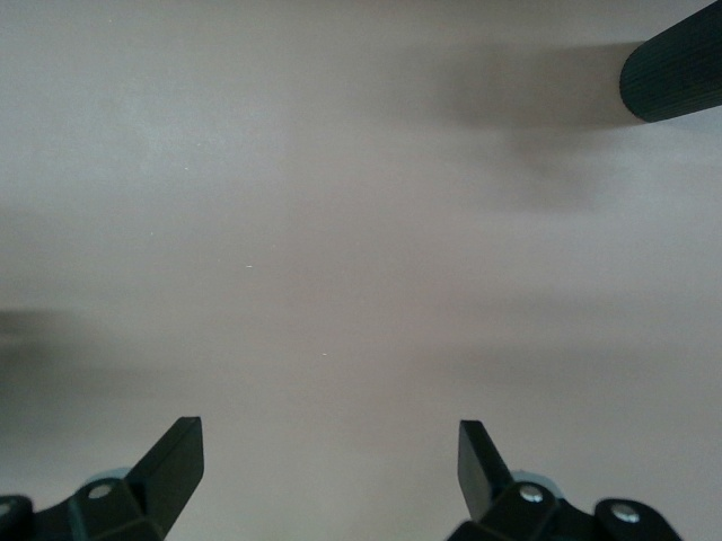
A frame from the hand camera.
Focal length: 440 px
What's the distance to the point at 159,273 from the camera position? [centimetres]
Close to 56.4 cm.
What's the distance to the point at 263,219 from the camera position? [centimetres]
Close to 55.2 cm.
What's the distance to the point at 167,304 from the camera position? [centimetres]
Close to 57.1 cm.
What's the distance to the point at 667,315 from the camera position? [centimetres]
Close to 56.8 cm.
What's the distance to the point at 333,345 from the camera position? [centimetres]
Close to 57.9 cm.
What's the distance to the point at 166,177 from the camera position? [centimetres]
Close to 54.4 cm.
